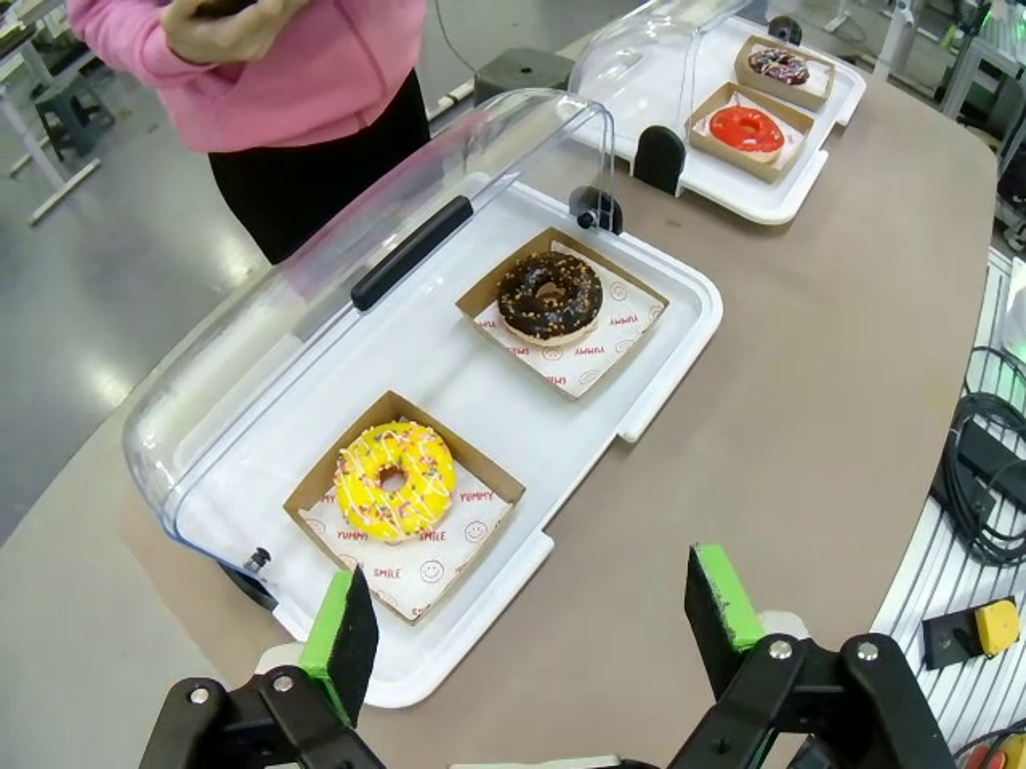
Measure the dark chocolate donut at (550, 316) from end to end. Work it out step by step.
Actual size ~ 9.1 cm
Edges: (502, 313), (597, 277)
Size in the image = sqrt((597 - 502)**2 + (313 - 277)**2) = 102 px
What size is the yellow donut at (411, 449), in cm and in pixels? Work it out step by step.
Actual size ~ 9.1 cm
Edges: (339, 497), (452, 463)
Size in the image = sqrt((452 - 339)**2 + (497 - 463)**2) = 118 px
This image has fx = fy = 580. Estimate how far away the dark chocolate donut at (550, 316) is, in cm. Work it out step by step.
Depth = focal length * actual size / size in the image = 580 * 9.1 / 102 = 51.7 cm
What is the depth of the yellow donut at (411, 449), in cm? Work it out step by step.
Depth = focal length * actual size / size in the image = 580 * 9.1 / 118 = 44.7 cm
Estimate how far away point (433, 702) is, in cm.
37.8
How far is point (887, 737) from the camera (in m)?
0.071
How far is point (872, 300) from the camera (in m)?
0.523
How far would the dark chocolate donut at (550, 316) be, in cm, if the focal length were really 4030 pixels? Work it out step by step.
Depth = focal length * actual size / size in the image = 4030 * 9.1 / 102 = 359.5 cm
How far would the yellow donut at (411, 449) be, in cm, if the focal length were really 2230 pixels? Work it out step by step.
Depth = focal length * actual size / size in the image = 2230 * 9.1 / 118 = 172.0 cm
